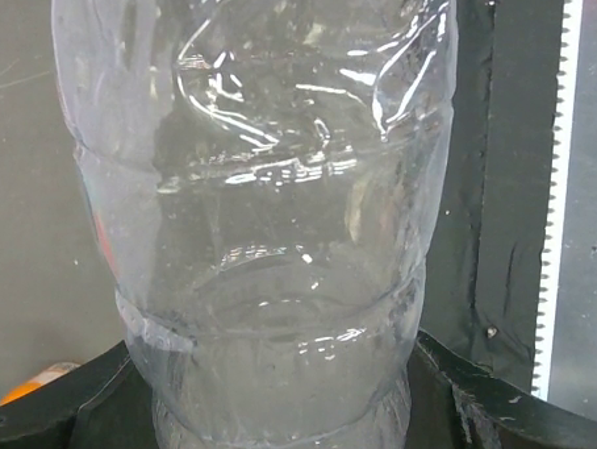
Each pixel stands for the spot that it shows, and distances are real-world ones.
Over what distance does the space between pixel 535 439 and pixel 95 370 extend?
7.6 cm

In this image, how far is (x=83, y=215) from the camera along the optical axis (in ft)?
1.46

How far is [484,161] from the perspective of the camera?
1.412 feet

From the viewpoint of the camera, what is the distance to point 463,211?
0.43 metres

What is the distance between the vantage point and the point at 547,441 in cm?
6.2

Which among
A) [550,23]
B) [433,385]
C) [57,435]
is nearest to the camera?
[57,435]

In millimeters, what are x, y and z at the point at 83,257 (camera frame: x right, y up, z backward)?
(-191, -29, -448)

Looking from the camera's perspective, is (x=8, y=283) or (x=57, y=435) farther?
(x=8, y=283)

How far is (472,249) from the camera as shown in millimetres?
433

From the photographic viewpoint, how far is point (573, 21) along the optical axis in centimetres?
42.4

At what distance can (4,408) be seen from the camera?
0.07 meters

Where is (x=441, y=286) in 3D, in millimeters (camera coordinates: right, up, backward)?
(120, -53, -436)

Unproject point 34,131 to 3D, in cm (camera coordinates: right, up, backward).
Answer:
(-23.1, 8.1, -44.4)

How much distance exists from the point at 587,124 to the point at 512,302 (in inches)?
6.10

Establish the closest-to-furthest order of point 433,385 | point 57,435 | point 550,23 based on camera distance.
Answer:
point 57,435
point 433,385
point 550,23

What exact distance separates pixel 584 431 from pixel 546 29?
42.8 centimetres

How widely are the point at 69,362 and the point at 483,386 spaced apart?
44.4 centimetres

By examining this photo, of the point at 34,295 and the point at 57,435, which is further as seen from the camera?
the point at 34,295

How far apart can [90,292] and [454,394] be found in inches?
16.51

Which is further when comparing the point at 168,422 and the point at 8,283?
the point at 8,283

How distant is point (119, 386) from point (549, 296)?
420 millimetres

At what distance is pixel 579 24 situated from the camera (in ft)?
1.39

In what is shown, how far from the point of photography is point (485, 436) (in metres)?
0.08
